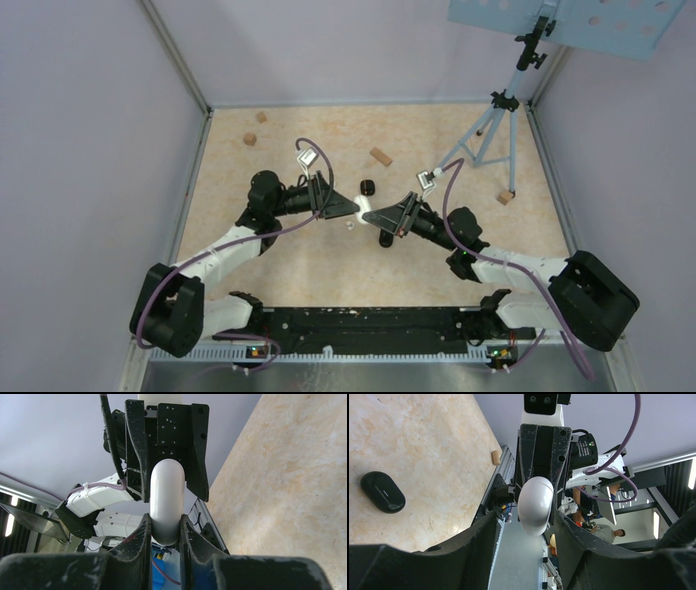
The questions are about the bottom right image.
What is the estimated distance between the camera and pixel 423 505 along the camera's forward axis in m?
0.331

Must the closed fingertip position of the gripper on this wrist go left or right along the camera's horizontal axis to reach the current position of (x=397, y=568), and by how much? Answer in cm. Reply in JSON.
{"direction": "left", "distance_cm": 2.5}

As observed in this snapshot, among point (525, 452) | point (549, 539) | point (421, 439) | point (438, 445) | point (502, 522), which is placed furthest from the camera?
point (549, 539)

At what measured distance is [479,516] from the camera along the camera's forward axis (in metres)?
0.490

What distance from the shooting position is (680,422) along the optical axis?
66.4 cm

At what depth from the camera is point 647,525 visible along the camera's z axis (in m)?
3.980

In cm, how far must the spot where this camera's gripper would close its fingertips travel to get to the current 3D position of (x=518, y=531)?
56.9

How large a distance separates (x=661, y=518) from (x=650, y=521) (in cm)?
22.3

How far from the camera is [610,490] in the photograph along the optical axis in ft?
3.378

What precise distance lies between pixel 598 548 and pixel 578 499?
1.397 meters

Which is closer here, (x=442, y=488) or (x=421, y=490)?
(x=421, y=490)

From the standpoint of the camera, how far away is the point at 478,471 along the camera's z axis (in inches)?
21.33

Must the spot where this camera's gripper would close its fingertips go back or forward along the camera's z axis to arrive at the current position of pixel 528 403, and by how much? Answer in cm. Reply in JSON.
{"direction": "forward", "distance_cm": 7.3}

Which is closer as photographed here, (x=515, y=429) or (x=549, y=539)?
(x=515, y=429)

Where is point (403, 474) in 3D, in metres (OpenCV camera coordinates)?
(-0.215, -0.031, 0.310)

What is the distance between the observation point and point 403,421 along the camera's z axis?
0.335 metres

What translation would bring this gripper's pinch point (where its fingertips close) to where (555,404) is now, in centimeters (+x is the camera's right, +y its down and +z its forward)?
(3.7, -12.8, 6.9)

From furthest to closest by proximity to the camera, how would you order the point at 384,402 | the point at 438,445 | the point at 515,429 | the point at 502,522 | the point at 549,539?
the point at 549,539 > the point at 515,429 > the point at 502,522 > the point at 438,445 > the point at 384,402

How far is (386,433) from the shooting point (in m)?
0.297

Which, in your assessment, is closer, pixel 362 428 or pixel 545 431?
pixel 545 431

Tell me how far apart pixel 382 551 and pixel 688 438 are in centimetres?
98.2

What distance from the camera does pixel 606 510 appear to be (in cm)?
114.3

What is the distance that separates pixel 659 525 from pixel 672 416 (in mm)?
4134

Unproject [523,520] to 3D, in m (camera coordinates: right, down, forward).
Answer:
(-0.002, 0.022, 0.136)

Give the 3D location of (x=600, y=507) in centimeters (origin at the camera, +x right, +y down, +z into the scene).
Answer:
(52.4, 10.7, 123.1)

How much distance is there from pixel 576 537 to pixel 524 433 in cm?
16.1

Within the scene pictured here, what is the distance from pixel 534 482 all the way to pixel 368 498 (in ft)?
0.855
